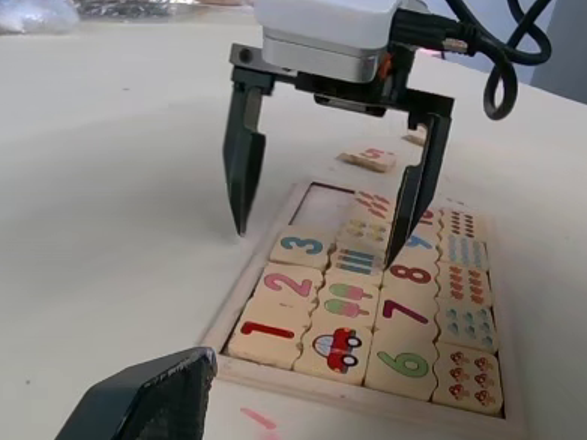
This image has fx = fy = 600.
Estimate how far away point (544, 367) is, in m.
0.266
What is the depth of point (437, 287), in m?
0.297
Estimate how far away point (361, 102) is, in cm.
26.3
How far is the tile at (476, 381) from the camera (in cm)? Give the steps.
True span: about 2.8 cm
Endpoints: (436, 373), (501, 386)
Apparent span = sqrt((501 - 436)^2 + (386 - 373)^2) = 66 px
Depth = focal length * true span / apparent span = 600 * 2.8 / 66 = 25.5 cm
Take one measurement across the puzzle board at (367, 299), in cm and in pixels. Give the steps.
True span: about 12.8 cm
Endpoints: (242, 272), (509, 331)
Apparent span = sqrt((509 - 242)^2 + (331 - 272)^2) = 273 px
